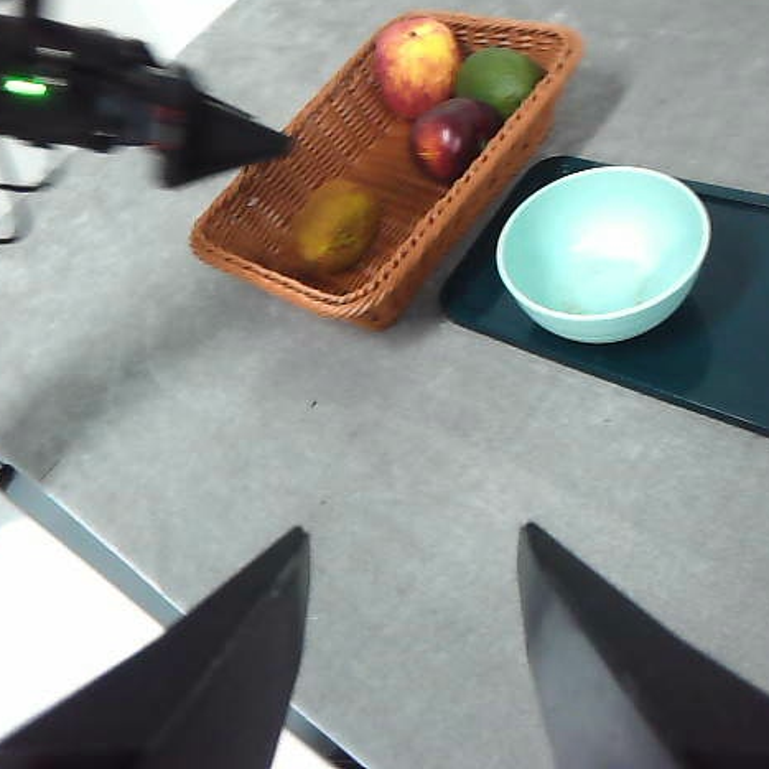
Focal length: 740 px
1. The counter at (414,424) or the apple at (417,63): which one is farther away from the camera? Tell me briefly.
The apple, I'd say.
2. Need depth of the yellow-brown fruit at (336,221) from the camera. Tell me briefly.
0.526 m or so.
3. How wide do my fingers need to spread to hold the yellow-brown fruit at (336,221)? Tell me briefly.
Somewhere near 0.072 m.
